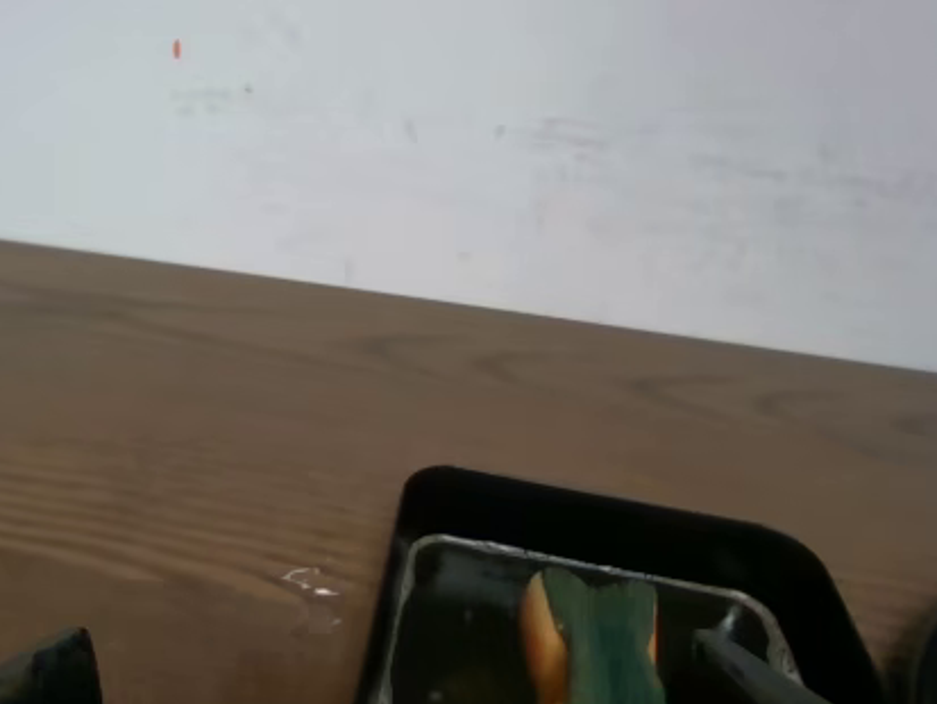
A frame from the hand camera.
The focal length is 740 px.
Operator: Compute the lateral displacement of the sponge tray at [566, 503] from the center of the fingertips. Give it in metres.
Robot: Right 0.082 metres.
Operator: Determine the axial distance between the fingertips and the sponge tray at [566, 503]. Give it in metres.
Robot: 0.215 metres.
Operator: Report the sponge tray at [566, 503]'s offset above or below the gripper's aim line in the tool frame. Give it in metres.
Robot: Down 0.116 metres.
